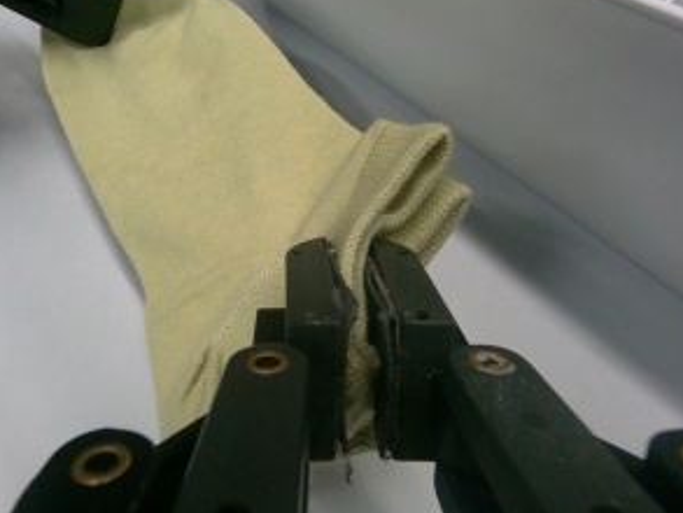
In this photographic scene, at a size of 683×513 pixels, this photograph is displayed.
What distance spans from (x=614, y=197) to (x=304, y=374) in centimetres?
11.5

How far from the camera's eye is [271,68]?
160 mm

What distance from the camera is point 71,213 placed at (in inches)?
7.59

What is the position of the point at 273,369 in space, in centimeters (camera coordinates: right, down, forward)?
(-0.9, 1.4, 6.4)

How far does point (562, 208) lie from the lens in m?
0.164

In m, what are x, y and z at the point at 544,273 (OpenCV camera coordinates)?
(0.062, 0.005, 0.161)

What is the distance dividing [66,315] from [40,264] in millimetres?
27

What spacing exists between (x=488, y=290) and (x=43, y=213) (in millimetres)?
171

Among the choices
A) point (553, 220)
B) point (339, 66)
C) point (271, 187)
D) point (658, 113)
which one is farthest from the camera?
point (339, 66)

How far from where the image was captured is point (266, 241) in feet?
0.410

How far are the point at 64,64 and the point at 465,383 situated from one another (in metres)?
0.200

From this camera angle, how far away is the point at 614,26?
4.19 inches

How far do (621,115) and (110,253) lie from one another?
0.165 meters

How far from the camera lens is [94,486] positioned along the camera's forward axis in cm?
4.9

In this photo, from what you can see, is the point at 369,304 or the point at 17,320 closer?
the point at 369,304

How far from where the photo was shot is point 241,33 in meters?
0.166

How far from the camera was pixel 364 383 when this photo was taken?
0.262ft

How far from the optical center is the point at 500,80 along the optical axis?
5.75 inches

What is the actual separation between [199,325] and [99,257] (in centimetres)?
8.4

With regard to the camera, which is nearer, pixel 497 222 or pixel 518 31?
pixel 518 31

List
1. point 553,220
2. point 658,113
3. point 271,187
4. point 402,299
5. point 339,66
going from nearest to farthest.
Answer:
point 402,299 → point 658,113 → point 271,187 → point 553,220 → point 339,66

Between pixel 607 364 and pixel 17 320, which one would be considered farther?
pixel 17 320

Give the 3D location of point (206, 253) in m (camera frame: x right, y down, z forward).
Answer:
(-0.035, -0.001, 0.130)
